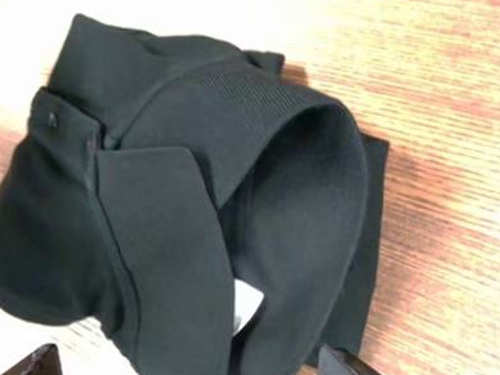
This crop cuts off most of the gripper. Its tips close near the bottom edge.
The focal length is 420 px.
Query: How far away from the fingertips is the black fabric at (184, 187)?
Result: 4.9 inches
